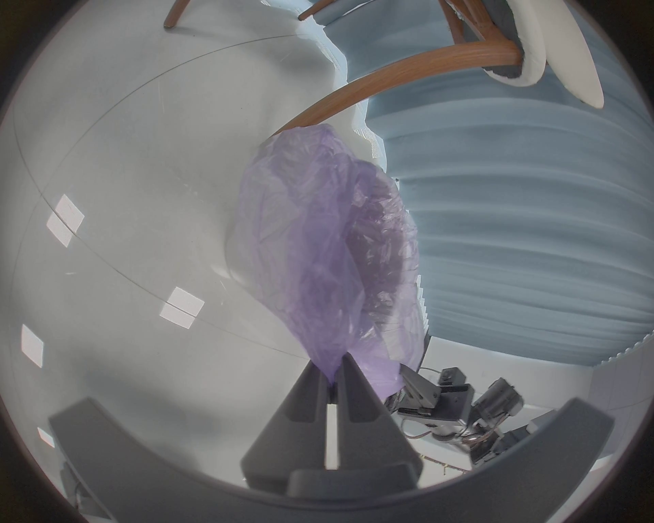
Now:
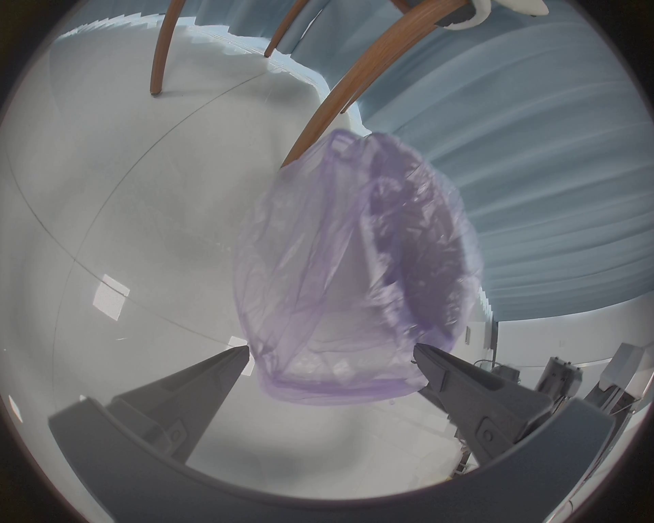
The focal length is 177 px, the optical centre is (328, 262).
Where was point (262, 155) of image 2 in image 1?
[252, 122]
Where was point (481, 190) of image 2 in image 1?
[451, 220]
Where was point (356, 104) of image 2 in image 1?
[367, 100]
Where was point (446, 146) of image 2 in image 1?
[434, 171]
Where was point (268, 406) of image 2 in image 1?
[200, 366]
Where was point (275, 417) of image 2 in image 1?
[204, 377]
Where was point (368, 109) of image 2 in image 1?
[376, 109]
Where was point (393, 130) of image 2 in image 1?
[392, 137]
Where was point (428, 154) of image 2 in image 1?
[415, 172]
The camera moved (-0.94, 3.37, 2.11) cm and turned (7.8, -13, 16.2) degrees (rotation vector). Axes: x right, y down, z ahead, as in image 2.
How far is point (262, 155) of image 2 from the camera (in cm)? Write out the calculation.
Match in image 1: (252, 122)
Lens distortion: too large to triangulate
Estimated depth ≈ 32.5 cm
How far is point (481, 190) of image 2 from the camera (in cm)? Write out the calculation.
Match in image 1: (451, 220)
Lens distortion: too large to triangulate
Estimated depth ≈ 60.3 cm
